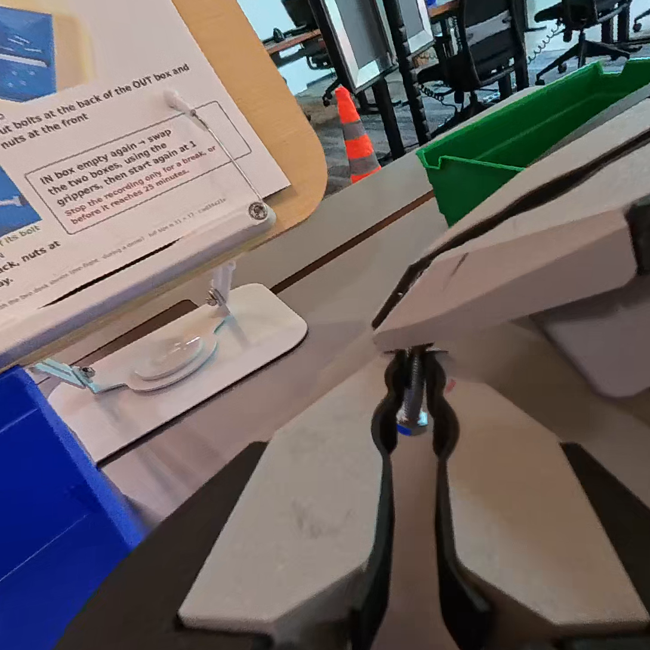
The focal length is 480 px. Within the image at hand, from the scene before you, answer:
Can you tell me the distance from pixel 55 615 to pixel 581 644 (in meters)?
0.317

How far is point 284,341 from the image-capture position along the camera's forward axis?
17.01 inches

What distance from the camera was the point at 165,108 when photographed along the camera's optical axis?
0.362 metres

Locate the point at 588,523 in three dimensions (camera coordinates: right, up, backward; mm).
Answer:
(42, -32, -67)

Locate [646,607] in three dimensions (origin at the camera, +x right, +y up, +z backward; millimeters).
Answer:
(43, -38, -53)

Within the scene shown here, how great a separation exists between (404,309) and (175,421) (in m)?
0.320

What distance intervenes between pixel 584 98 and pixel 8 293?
476mm

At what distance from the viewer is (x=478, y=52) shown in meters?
2.814

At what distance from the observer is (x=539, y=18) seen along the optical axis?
3.420 metres

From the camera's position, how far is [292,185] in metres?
0.376

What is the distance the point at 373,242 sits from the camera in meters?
0.547

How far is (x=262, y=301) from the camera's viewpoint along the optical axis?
1.687 feet

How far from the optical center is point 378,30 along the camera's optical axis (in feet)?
2.887

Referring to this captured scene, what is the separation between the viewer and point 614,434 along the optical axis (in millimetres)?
228

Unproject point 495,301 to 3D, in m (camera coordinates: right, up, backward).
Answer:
(0.039, 0.005, -0.105)

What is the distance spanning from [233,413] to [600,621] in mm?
343
